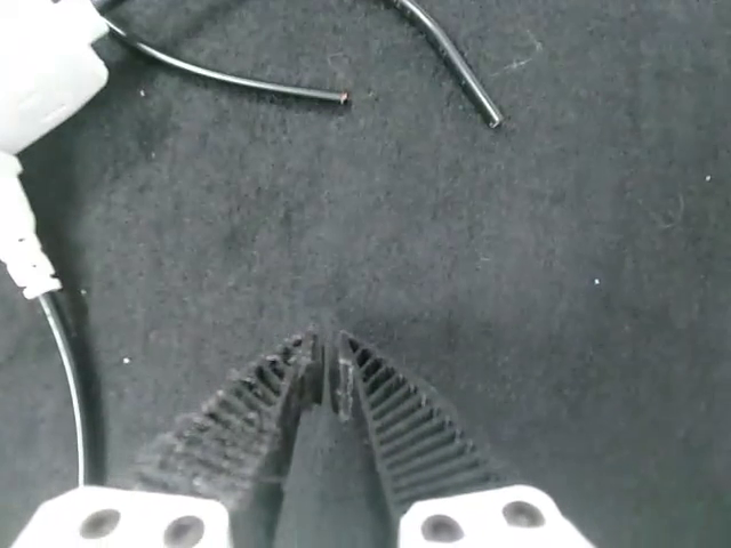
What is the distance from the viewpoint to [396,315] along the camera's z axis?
13.9 centimetres

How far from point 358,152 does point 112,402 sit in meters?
0.094

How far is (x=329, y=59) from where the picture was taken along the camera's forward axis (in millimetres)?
144

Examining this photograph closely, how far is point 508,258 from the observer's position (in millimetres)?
141

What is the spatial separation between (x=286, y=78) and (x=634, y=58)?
96 millimetres

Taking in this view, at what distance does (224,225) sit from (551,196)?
3.52 inches

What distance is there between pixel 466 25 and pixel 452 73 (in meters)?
0.014

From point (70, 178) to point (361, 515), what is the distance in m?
0.119

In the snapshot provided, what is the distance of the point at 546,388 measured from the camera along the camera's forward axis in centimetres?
13.5

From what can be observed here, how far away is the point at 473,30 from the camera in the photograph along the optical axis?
145mm

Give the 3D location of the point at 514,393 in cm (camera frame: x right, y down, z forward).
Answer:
(4.0, 3.3, 13.5)

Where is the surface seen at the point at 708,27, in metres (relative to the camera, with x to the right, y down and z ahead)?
(0.098, -0.067, 0.144)

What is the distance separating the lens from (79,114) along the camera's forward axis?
144mm

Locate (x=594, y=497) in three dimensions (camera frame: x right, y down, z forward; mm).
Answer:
(60, 59, 132)

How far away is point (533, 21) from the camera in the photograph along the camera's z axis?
145 mm

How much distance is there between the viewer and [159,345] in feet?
0.460

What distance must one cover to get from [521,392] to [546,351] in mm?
13

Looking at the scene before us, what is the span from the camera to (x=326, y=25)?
0.476ft
